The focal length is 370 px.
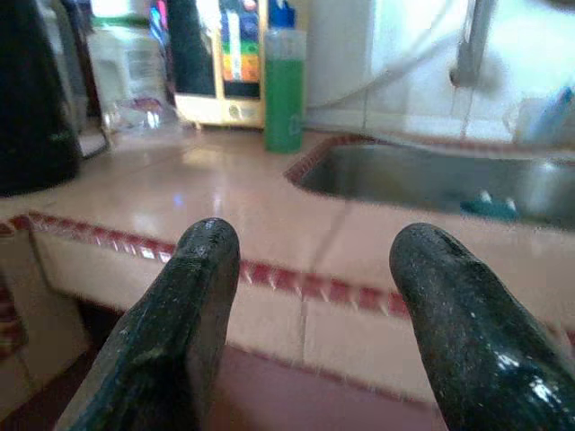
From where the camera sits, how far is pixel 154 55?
676 millimetres

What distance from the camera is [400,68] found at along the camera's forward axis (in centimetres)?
67.6

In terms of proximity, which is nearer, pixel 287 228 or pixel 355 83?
pixel 287 228

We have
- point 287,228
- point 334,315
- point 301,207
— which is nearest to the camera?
point 334,315

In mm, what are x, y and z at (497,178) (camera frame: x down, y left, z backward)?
(-60, -350, -608)

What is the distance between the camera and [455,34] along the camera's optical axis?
62.7 cm

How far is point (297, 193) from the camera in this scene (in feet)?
1.29

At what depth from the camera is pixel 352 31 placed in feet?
2.22

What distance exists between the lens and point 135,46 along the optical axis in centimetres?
64.7

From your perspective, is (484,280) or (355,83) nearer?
(484,280)

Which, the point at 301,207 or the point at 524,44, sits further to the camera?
the point at 524,44

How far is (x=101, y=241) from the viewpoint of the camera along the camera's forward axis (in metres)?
0.30

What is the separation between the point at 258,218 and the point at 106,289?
0.485 feet

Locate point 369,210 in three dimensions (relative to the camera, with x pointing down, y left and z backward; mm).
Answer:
(-3, -77, -353)

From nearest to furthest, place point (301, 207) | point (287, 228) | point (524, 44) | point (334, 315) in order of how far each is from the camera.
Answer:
point (334, 315) → point (287, 228) → point (301, 207) → point (524, 44)

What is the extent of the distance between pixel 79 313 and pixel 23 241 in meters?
0.10

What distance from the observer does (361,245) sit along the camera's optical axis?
0.950 ft

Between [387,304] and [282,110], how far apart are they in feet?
1.18

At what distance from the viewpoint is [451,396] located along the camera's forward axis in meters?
0.07

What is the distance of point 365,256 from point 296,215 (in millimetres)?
87

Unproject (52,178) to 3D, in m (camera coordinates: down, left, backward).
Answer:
(-0.039, 0.265, -0.399)

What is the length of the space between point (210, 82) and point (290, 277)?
47.3 cm

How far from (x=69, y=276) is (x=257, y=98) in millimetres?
397
